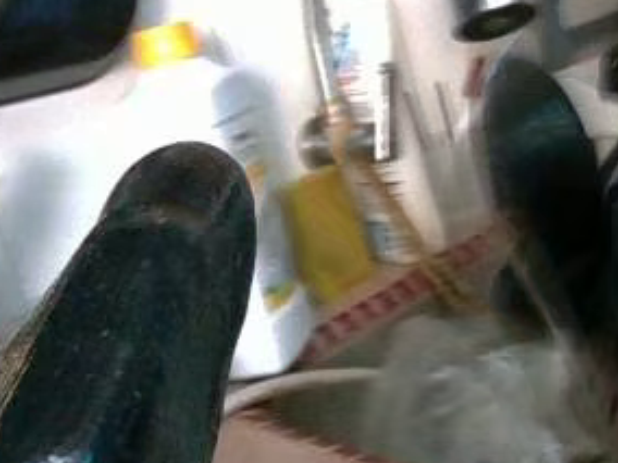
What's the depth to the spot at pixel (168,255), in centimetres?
The camera is 8.0 centimeters from the spot at pixel (168,255).
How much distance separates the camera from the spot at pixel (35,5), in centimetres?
50.7 centimeters from the camera.
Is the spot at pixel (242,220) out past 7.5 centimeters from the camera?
yes
